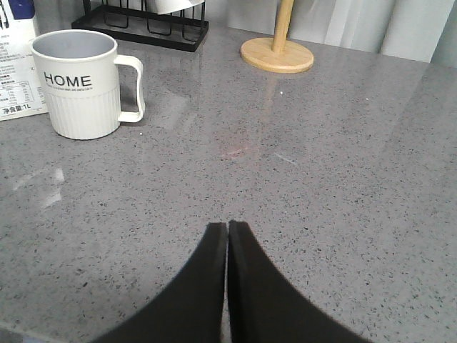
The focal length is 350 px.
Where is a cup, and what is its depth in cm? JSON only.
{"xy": [76, 61], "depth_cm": 33.9}
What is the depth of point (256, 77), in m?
0.576
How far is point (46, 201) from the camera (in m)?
0.319
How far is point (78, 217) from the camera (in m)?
0.309
